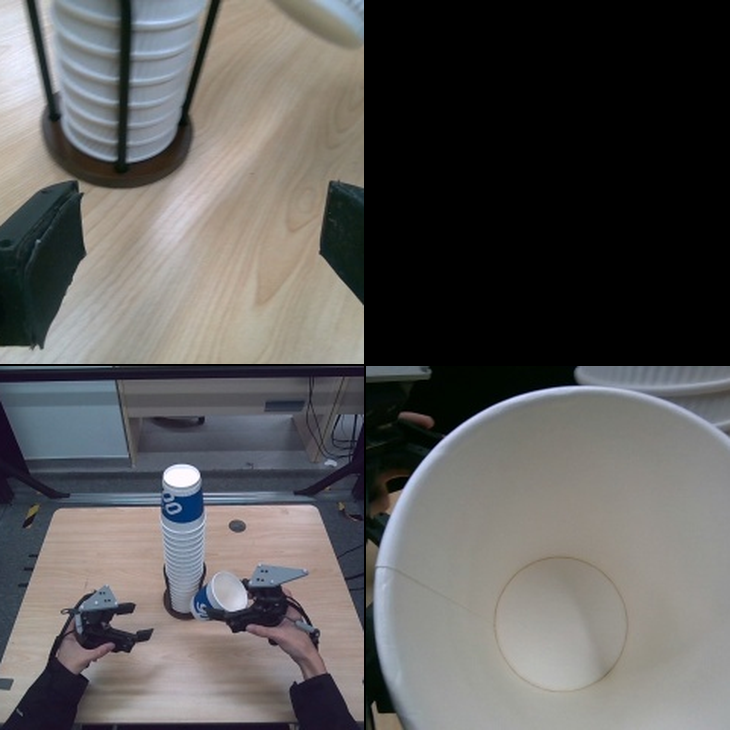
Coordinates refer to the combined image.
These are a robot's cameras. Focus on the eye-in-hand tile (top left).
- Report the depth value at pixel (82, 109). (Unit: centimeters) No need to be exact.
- ~18 cm.
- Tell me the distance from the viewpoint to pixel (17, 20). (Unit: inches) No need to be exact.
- ~12 in.
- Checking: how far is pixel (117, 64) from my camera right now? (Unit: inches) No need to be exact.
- ~6 in.
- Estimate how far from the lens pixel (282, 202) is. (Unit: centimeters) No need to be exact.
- ~23 cm.
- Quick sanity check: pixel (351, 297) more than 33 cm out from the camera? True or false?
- False.
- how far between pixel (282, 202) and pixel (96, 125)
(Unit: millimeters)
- ~135 mm.
